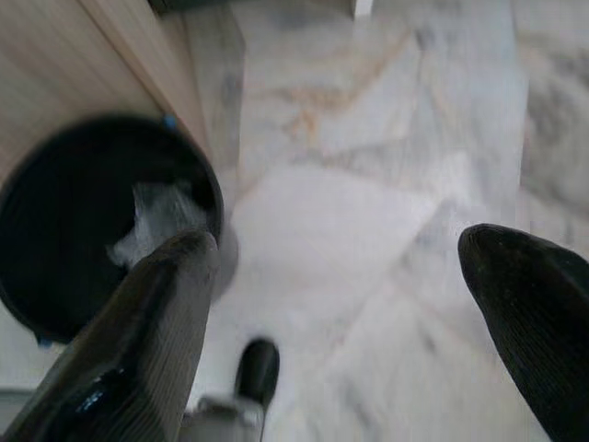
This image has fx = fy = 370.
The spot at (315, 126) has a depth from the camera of seven hundred fifty-five millimetres.
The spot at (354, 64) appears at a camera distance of seven hundred eighty-eight millimetres.
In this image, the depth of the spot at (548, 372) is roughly sixty-eight millimetres.
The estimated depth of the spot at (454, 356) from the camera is six hundred forty millimetres.
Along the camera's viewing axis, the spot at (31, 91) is four hundred fifty-one millimetres out.
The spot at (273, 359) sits six hundred twelve millimetres from the camera.
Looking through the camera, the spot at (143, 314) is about sixty-two millimetres away.
